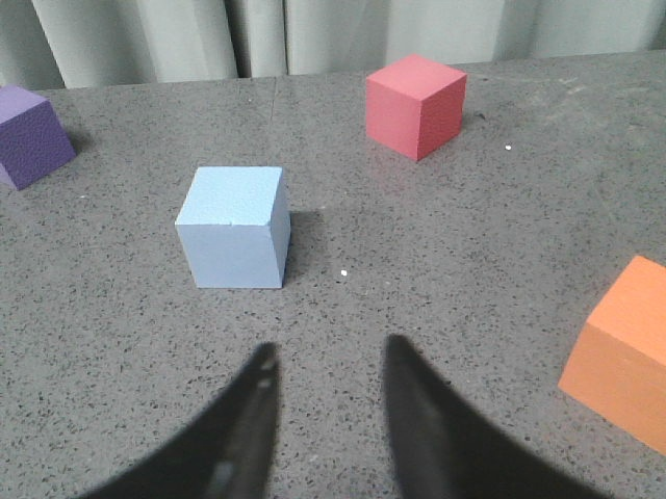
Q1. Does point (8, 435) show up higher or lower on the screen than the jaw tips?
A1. lower

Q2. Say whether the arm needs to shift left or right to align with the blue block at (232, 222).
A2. left

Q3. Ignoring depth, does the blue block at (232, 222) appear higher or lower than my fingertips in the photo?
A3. higher

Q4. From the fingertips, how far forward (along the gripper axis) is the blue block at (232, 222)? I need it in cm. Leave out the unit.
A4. 19.9

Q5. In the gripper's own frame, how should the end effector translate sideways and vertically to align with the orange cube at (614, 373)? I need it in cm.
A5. right: 13.5; down: 8.0

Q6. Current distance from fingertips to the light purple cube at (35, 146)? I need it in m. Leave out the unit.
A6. 0.430

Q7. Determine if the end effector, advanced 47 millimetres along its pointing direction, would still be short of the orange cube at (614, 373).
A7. yes

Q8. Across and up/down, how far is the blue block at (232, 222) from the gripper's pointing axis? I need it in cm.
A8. left: 6.4; down: 3.1

